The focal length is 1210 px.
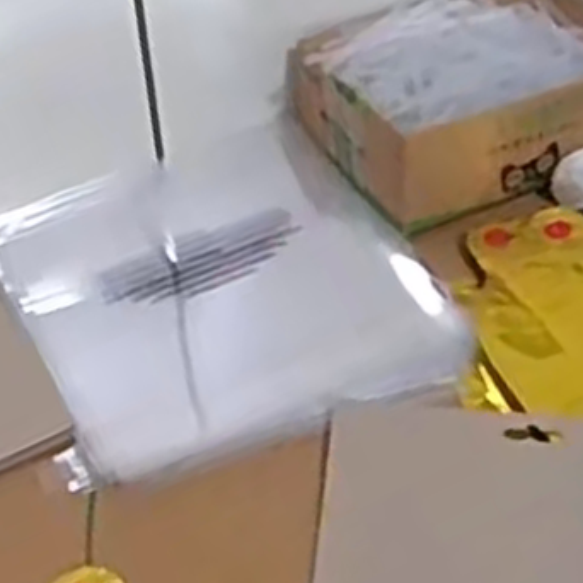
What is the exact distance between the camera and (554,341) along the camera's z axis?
0.63 meters

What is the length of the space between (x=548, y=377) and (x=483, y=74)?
204mm

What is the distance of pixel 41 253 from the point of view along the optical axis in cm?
72.5

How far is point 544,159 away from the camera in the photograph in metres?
0.72

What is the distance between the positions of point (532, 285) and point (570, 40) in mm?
169

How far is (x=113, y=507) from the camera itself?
0.57m

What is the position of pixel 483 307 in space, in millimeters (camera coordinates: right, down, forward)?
(103, 8, 647)

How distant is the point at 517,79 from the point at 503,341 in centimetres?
17.8

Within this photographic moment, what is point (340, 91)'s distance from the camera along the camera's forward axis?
695 mm

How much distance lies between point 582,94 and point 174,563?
358 millimetres

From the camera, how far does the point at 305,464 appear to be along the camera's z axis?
0.58 meters

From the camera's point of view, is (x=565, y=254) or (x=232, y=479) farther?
(x=565, y=254)

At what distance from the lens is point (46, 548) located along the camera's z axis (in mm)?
574

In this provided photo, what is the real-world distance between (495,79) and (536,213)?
3.44 inches

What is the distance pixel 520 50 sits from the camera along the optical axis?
2.359 feet

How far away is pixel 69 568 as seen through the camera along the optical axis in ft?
1.82

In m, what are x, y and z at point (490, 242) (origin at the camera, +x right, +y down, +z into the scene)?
(0.114, -0.028, 0.686)

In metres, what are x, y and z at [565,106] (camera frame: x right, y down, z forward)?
(0.160, -0.108, 0.696)

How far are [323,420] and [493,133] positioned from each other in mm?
200
